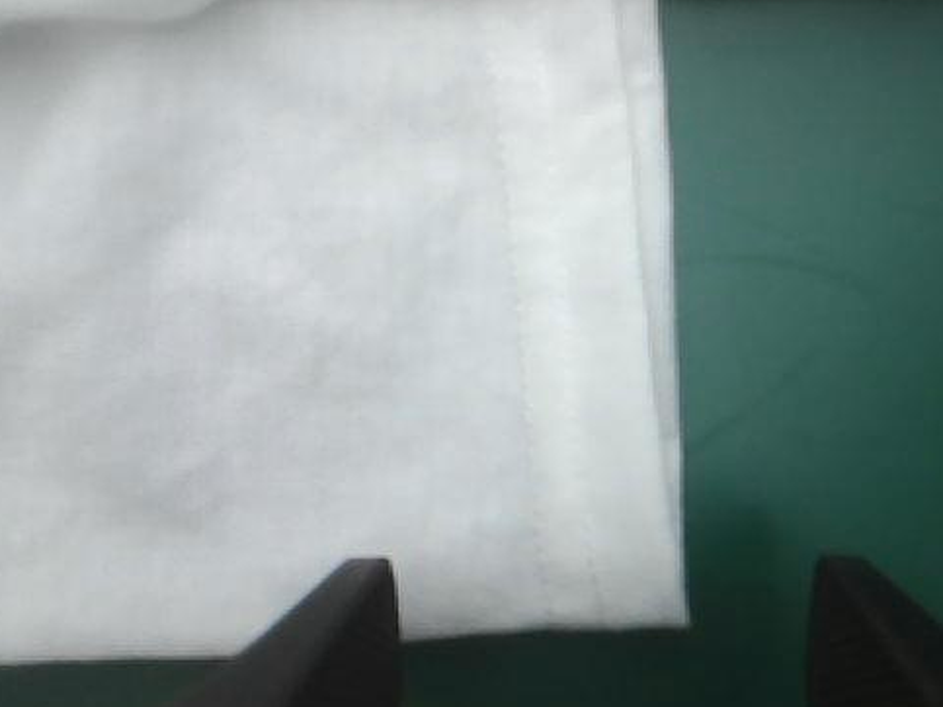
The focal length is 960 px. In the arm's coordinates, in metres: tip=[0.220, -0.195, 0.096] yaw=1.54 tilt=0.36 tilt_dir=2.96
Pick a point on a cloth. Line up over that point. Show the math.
Cloth: at (330, 268)
Spot straight below the gripper: (608, 592)
Gap right in the picture: about -0.037 m
Gap up in the picture: about 0.047 m
Picture right, in the arm's axes = (cos(yaw), sin(yaw)) = (cos(1.54), sin(1.54)) = (0.031, 1.000)
Picture up, in the arm's axes = (-sin(yaw), cos(yaw)) = (-1.000, 0.031)
Move = gap right * picture right + gap up * picture up = -0.037 * (0.031, 1.000) + 0.047 * (-1.000, 0.031) = (-0.048, -0.036) m
Goal = tip + move = (0.220, -0.195) + (-0.048, -0.036) = (0.172, -0.231) m
Length of the move = sqrt((-0.048)^2 + (-0.036)^2) = 0.060 m
Lined up before moving (within 0.02 m)? 0.060 >= 0.02, so no
